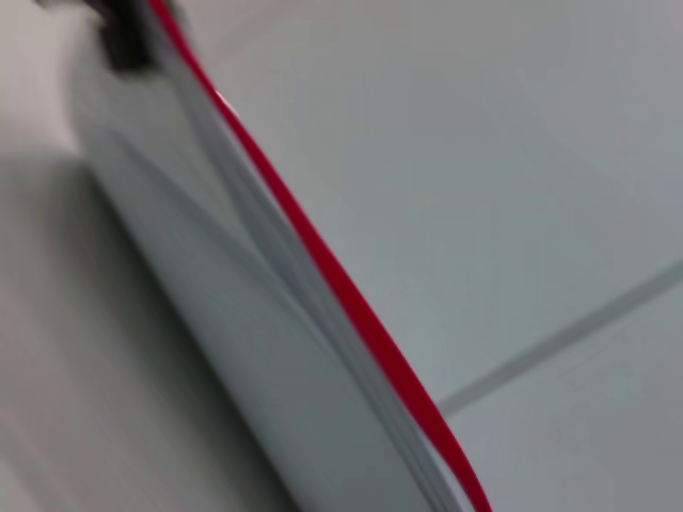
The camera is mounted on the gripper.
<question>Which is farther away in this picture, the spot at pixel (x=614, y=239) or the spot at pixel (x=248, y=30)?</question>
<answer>the spot at pixel (x=248, y=30)</answer>
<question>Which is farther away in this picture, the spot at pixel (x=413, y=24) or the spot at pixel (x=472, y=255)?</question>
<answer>the spot at pixel (x=413, y=24)</answer>
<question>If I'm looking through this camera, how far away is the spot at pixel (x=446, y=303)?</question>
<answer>33.6 cm</answer>
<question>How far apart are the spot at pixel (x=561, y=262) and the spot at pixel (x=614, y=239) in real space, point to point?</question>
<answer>2.9 cm</answer>
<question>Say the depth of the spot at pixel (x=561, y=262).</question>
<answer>33.1 cm</answer>
